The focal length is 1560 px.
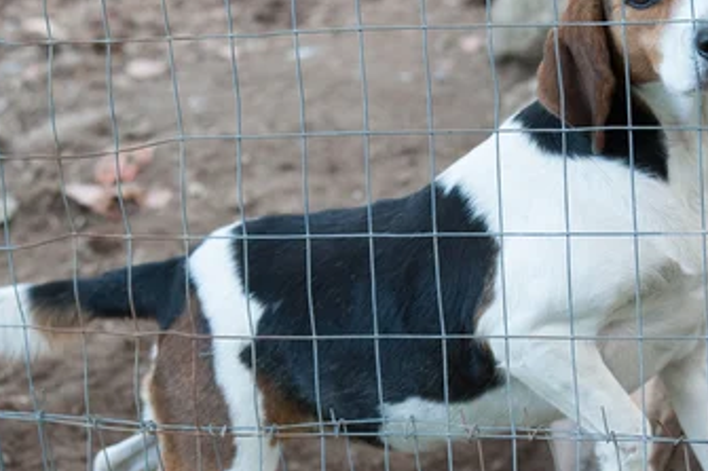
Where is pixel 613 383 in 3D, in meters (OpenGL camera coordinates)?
(0.62, -0.35, -3.66)

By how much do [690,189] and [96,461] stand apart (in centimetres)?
192

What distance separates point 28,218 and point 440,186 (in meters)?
3.25

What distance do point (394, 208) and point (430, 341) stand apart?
374 millimetres

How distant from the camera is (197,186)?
6851 millimetres

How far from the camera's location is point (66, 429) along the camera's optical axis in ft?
17.6

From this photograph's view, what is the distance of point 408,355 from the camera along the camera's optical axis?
3.92m

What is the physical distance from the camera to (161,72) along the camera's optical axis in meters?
8.12

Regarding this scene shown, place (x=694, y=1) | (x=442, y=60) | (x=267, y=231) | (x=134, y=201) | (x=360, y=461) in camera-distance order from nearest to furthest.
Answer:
(x=694, y=1)
(x=267, y=231)
(x=360, y=461)
(x=134, y=201)
(x=442, y=60)

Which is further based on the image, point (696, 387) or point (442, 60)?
point (442, 60)

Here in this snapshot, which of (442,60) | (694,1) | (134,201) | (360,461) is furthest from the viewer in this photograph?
(442,60)

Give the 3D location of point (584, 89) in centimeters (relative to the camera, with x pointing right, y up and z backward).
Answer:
(54, 34, -365)

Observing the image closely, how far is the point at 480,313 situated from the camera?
3.75 meters

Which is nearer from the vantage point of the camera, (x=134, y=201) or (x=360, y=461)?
(x=360, y=461)

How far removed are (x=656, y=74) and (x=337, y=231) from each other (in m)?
0.90

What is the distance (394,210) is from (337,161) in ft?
9.72

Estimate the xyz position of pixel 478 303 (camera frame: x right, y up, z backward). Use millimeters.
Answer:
(302, -164, -3760)

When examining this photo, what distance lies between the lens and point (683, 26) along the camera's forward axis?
138 inches

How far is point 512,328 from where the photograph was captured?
146 inches

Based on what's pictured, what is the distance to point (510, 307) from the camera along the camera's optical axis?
3.69 metres

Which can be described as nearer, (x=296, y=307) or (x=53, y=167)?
(x=296, y=307)

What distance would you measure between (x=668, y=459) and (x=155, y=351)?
164 cm

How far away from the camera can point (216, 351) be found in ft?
13.3
